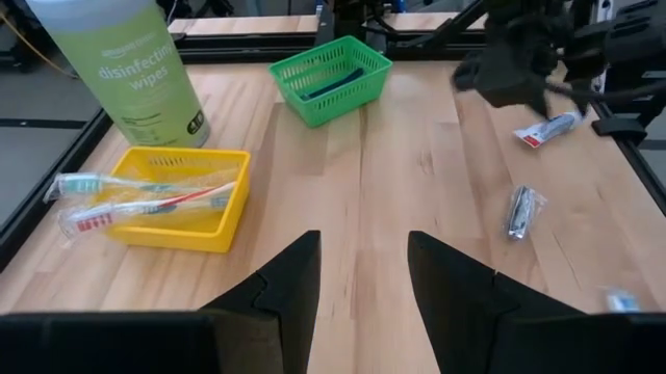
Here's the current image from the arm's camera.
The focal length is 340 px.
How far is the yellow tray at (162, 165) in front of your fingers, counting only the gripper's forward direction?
Approximately 300 mm.

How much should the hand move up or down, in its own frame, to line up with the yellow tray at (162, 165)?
It's 57 mm down.

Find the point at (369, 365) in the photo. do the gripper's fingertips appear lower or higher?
The gripper's fingertips are higher in the photo.

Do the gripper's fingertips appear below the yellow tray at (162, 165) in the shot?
Yes.

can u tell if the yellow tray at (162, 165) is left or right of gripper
Easy: left.

